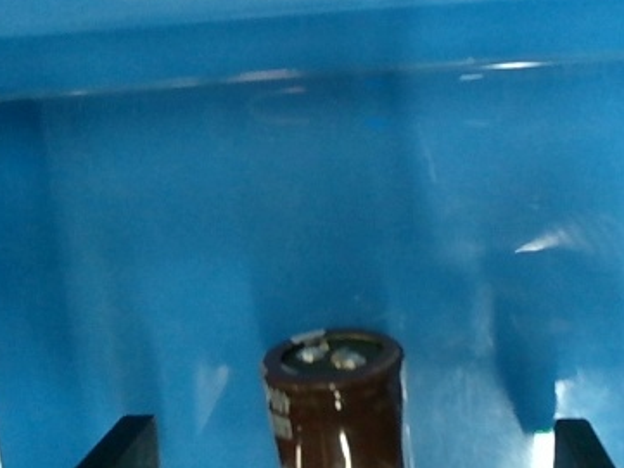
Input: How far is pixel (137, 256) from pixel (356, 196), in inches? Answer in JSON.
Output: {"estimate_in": 2}
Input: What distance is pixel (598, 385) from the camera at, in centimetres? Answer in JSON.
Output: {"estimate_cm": 15}
